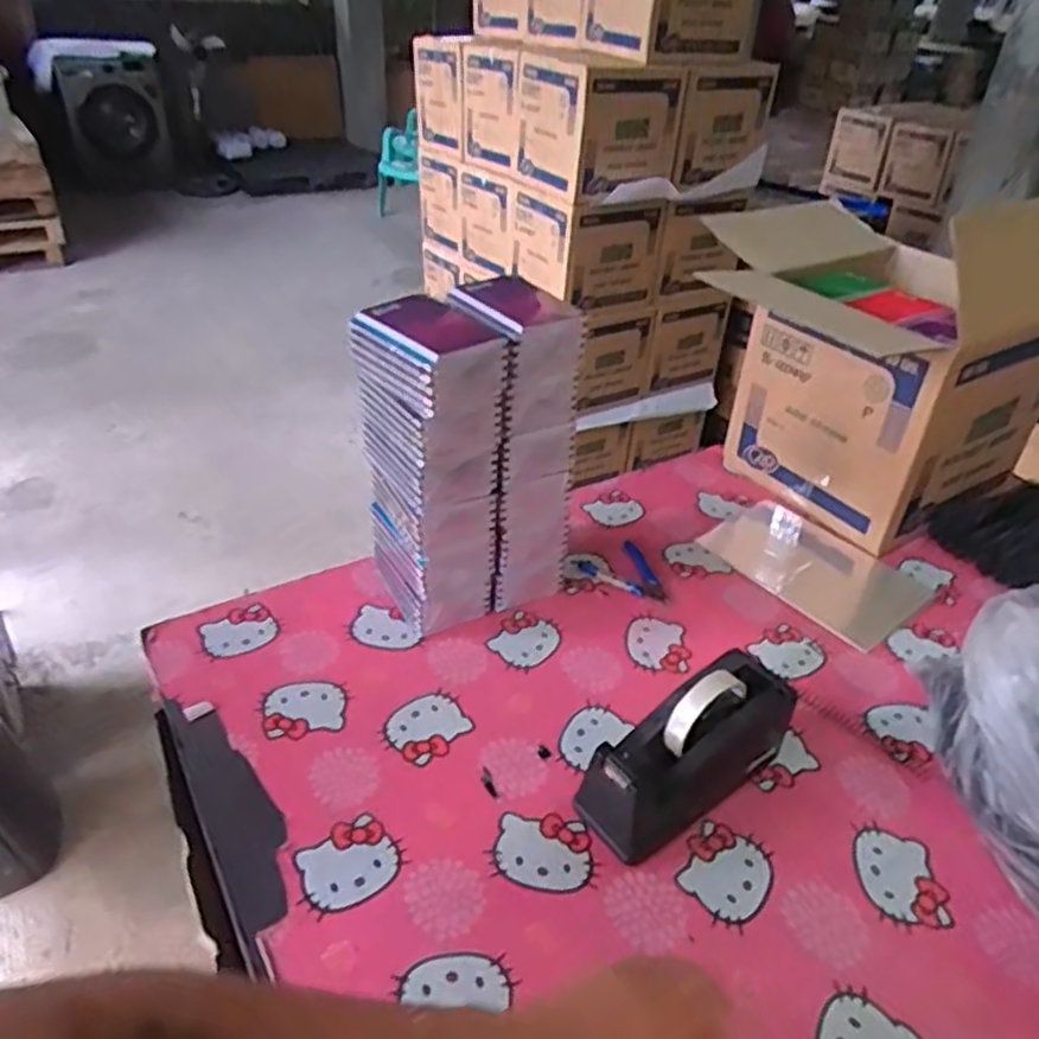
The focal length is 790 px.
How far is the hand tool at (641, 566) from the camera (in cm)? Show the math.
Opposite edges: (572, 562), (665, 592)
Actual size parallel to the image plane ~ 11.8 cm
Size in the image = sqrt((665 - 572)**2 + (592 - 562)**2) = 98 px
Distance = focal length * actual size / size in the image = 790 * 11.8 / 98 = 95.1 cm
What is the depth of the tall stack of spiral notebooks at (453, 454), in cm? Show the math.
Opposite edges: (469, 284), (469, 621)
Actual size parallel to the image plane ~ 36.1 cm
Size in the image = 621 - 284 = 337 px
Distance = focal length * actual size / size in the image = 790 * 36.1 / 337 = 84.6 cm
